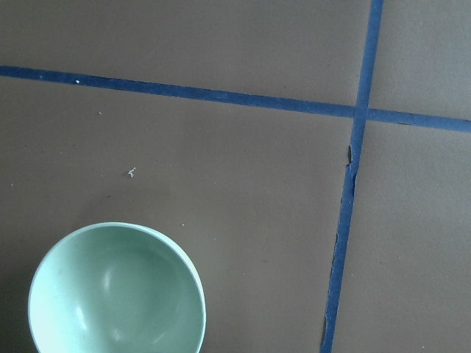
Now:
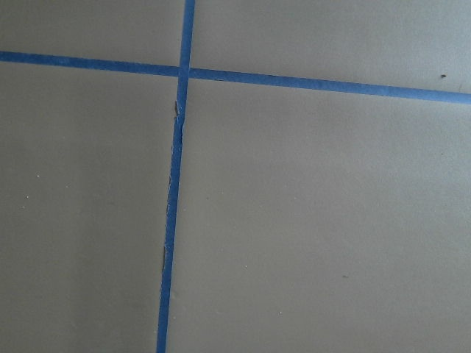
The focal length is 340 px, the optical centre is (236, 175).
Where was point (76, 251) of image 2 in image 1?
[220, 314]
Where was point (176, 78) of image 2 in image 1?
[352, 119]
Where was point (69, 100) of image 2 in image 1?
[225, 140]
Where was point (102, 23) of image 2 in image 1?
[269, 54]
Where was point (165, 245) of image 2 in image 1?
[326, 315]
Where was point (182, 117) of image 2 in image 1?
[356, 165]
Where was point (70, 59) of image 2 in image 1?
[229, 95]
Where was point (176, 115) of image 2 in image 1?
[349, 162]
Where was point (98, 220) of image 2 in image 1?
[248, 280]
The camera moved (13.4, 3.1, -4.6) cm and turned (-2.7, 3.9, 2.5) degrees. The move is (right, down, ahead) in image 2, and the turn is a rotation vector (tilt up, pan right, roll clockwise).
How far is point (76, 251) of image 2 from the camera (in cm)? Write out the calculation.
Same point in image 1: (220, 314)
Lens distortion: small
Corrected for the turn = (220, 314) rotated by (2.7, -3.9, -2.5) degrees = (203, 297)
Disparity in x = 203 - 76 = 127 px
Pixels from centre = 203 - 236 = -33 px
Depth = (focal length · move right - pixels from centre · move ahead) / disparity = (340 · 13.4 - (-33) · (-4.6)) / 127 = (4556 - 151.8) / 127 = 4404.2 / 127 = 34.7 cm
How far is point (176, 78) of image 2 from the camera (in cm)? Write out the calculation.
Same point in image 1: (352, 119)
Lens distortion: small
Corrected for the turn = (352, 119) rotated by (2.7, -3.9, -2.5) degrees = (325, 99)
Disparity in x = 325 - 176 = 149 px
Pixels from centre = 325 - 236 = 89 px
Depth = (focal length · move right - pixels from centre · move ahead) / disparity = (340 · 13.4 - 89 · (-4.6)) / 149 = (4556 - (-409.4)) / 149 = 4965.4 / 149 = 33.3 cm
